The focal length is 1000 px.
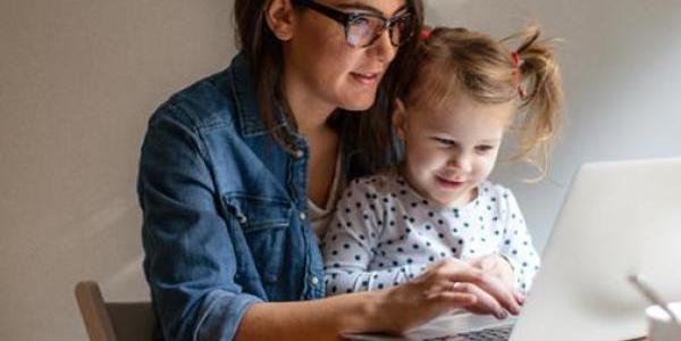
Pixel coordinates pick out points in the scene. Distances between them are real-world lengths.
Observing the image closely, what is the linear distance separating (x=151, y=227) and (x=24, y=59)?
54 cm

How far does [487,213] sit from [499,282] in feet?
1.16

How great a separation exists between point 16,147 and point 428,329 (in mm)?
876

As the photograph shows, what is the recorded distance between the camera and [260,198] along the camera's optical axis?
1.34 m

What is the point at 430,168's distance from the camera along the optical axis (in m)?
1.40

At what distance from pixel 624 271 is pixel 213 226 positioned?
502mm

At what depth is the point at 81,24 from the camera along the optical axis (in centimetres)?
164

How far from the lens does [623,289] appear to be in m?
1.03

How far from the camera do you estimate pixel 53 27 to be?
1639 mm

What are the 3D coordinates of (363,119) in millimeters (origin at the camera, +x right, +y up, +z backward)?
(35, 76, -1504)

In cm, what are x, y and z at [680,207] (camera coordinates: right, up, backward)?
(33, -4, -98)

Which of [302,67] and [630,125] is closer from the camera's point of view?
[302,67]

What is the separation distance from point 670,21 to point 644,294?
0.85 meters

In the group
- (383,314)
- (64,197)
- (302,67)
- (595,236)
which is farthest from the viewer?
(64,197)

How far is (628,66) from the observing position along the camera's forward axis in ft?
5.80

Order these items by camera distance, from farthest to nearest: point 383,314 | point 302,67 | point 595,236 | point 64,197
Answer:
point 64,197 → point 302,67 → point 383,314 → point 595,236

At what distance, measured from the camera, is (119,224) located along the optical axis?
1760 millimetres

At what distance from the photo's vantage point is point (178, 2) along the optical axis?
1654 mm

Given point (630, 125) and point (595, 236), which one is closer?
point (595, 236)

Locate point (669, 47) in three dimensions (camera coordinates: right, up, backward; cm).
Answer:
(58, 22, -176)

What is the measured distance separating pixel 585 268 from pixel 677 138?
0.93m

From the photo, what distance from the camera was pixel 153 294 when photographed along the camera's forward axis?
128 cm

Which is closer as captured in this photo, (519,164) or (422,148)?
(422,148)
